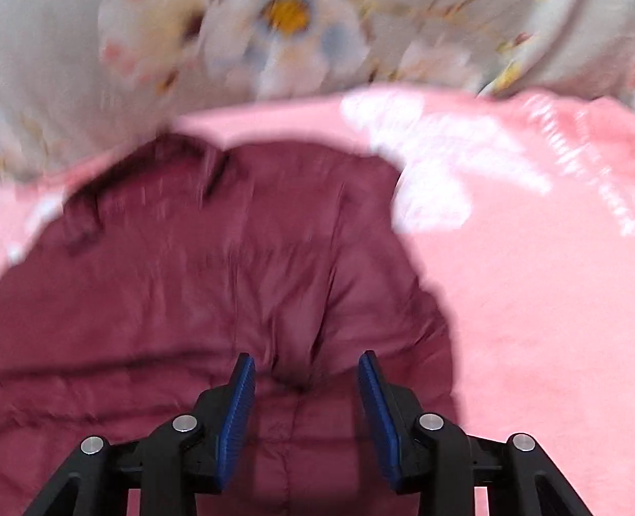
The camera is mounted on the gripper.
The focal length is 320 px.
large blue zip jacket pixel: not in the image
the jacket at (x=181, y=319) distance from viewpoint: 18.7 centimeters
the spot at pixel (x=366, y=255) range from camera: 19.0 centimeters
the white printed motif at (x=449, y=164) observed depth: 28.7 centimeters
